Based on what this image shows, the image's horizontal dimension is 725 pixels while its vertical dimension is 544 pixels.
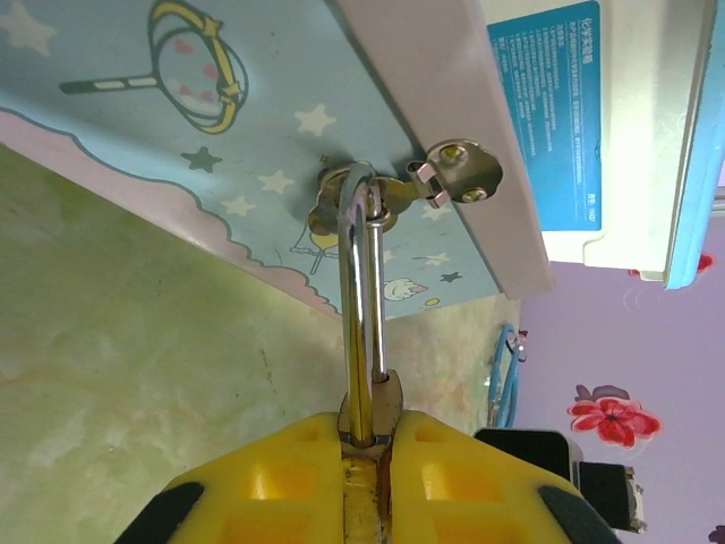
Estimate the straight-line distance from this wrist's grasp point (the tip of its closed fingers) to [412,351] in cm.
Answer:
22.3

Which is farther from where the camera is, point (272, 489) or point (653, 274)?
point (653, 274)

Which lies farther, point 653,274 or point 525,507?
point 653,274

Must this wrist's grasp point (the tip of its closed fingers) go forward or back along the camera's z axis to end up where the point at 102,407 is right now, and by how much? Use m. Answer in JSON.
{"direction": "forward", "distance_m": 0.023}

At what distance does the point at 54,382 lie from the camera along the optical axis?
0.11m

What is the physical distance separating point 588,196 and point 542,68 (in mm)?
111

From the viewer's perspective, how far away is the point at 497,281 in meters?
0.14

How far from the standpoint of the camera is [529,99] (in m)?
0.29

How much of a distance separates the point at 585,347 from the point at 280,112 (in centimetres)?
75.9

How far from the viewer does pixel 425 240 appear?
115 mm

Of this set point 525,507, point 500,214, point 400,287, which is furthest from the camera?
point 400,287

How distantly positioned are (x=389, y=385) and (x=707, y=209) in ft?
1.01

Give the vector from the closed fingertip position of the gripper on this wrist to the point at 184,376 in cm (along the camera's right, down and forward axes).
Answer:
(-5.8, 0.4, 4.7)

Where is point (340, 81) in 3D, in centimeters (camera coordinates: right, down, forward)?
(-0.3, -2.8, 6.4)

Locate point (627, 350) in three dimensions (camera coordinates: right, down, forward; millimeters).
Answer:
(411, 123, 687)

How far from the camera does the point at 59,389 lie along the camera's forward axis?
0.357ft

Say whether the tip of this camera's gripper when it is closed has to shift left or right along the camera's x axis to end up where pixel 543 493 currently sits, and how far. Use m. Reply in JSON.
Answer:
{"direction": "right", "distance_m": 0.024}

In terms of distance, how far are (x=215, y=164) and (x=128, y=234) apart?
2.35 inches

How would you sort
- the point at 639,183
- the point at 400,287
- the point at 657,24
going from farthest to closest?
the point at 639,183 → the point at 657,24 → the point at 400,287

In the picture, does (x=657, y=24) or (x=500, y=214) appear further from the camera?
(x=657, y=24)

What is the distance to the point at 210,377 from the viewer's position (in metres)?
0.15

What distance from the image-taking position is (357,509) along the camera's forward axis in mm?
78

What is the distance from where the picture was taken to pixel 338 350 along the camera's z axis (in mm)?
225

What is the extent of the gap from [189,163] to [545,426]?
729mm

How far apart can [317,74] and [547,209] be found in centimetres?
33.5

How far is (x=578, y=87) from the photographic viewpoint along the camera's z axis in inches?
10.75

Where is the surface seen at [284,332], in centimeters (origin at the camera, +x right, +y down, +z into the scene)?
(-3.3, 2.6, 18.7)
